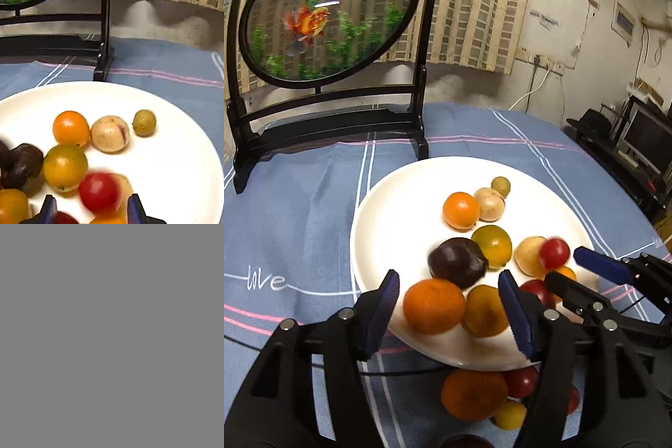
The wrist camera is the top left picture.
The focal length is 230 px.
the blurred red tomato located at (99,192) width, estimated:
2.7 cm.
depth to the blurred red tomato located at (99,192):
13.8 cm.
